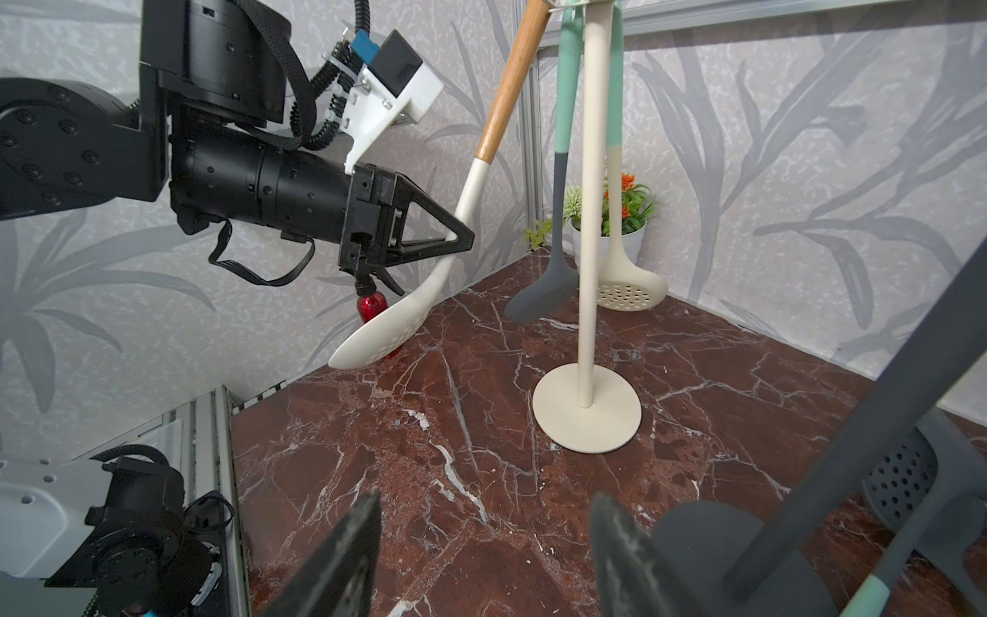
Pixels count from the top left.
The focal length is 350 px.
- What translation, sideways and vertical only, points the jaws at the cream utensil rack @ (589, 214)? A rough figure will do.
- Right: 98 mm / up: 18 mm.
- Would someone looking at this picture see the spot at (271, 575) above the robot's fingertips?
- Nope.
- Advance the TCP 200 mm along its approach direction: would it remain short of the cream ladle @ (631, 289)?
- Yep.
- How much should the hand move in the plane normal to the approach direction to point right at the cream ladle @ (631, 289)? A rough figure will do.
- Right: 160 mm / down: 62 mm.
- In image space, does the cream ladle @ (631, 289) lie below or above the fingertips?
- Above.
